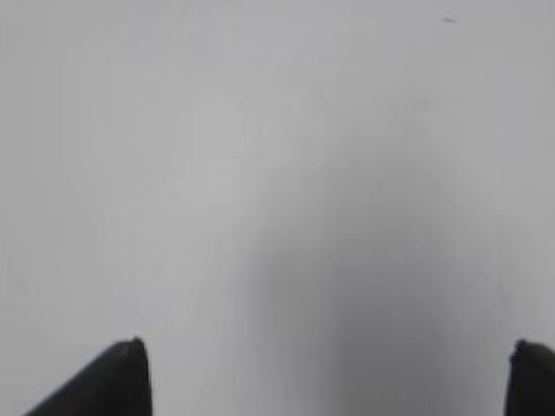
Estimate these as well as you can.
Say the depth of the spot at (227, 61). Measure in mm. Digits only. 352
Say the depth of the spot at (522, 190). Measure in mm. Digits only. 340
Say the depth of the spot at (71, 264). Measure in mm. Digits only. 356
